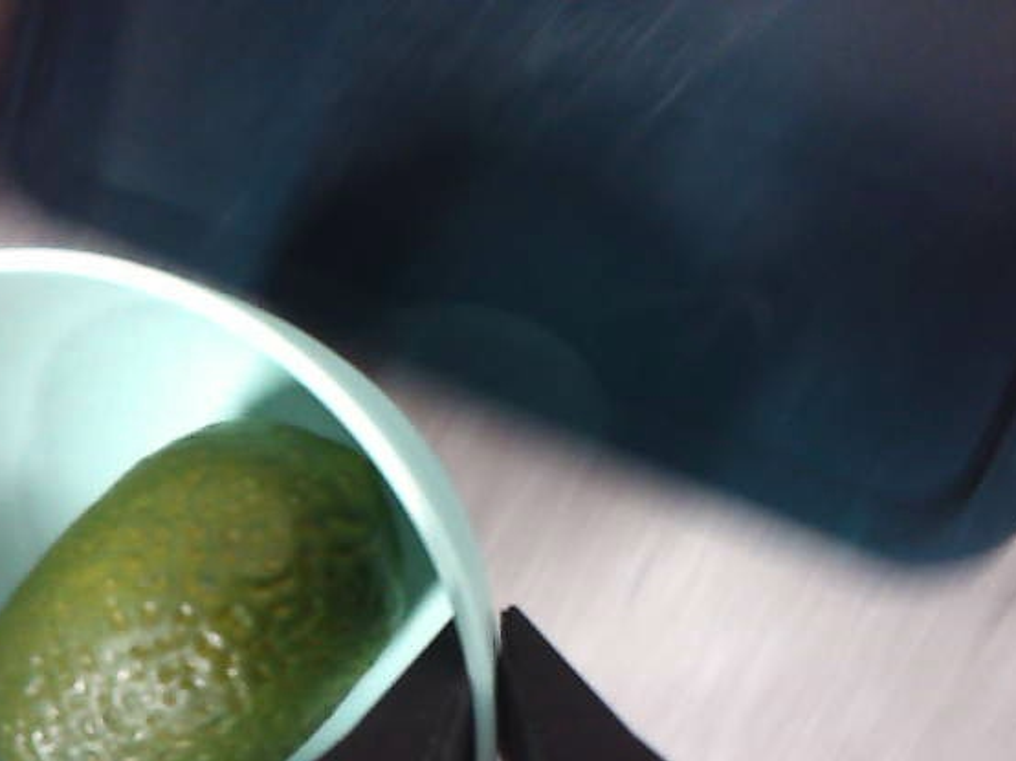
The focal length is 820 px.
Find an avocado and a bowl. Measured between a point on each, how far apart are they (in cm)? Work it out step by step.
Avocado: at (198, 622), depth ≈ 11.2 cm
Bowl: at (43, 367), depth ≈ 13.6 cm
Gap in the image plane ≈ 5.0 cm
Depth gap = 13.6 - 11.2 = 2.4 cm
Straight-line distance = √(gap in the image plane² + depth gap²) = √(5.0² + 2.4²) = 5.5 cm
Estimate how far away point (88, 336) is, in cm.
13.4
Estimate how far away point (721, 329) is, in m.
0.184
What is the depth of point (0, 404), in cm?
13.6
